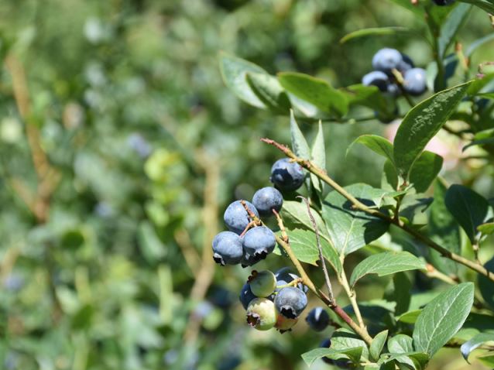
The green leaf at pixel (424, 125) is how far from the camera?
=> ~37.0 centimeters
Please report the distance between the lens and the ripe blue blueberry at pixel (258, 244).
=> ~34.8 centimeters
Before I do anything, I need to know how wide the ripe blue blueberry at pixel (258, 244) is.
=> ~1.4 centimeters
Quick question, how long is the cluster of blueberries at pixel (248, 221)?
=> ~4.4 centimeters
